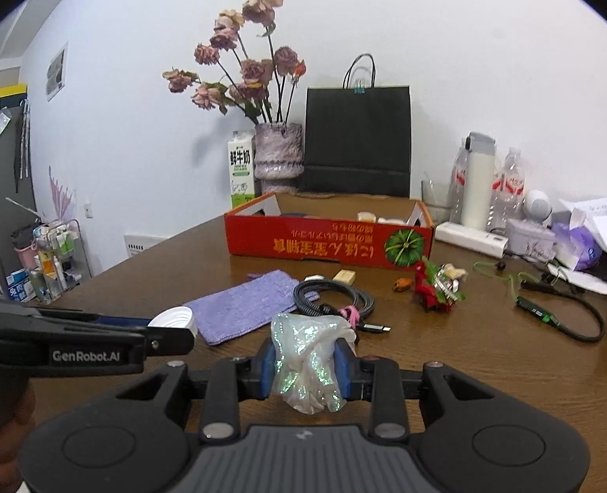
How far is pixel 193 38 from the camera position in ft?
2.64

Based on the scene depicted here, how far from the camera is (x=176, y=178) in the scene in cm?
103.0

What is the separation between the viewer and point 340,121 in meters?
0.65

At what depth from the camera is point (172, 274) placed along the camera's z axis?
1.414 feet

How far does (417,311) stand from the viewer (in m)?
0.32

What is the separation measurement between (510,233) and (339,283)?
0.40 m

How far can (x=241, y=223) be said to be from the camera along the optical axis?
46.5cm

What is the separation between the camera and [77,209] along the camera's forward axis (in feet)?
4.62

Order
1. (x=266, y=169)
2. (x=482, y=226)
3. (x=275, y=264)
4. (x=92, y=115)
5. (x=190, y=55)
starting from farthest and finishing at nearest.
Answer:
(x=92, y=115) → (x=190, y=55) → (x=266, y=169) → (x=482, y=226) → (x=275, y=264)

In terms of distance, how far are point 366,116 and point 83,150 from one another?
151.4 cm

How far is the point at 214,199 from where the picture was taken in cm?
98.9

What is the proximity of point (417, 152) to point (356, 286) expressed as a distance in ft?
1.61

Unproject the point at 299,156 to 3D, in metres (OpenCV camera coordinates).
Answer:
(-0.010, -0.236, 0.735)

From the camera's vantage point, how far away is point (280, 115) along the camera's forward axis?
0.68m

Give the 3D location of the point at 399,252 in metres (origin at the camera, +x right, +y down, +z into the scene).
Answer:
(0.140, 0.007, 0.413)

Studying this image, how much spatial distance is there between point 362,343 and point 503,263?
1.074ft

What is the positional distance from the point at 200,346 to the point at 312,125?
57.7cm

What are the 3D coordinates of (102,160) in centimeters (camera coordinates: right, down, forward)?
(-100.7, -46.0, 117.7)

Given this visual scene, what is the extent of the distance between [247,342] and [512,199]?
687 millimetres

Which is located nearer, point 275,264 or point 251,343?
point 251,343

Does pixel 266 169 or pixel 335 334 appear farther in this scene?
pixel 266 169

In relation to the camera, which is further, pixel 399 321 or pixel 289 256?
pixel 289 256

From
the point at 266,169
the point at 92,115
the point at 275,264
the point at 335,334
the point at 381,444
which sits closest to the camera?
the point at 381,444
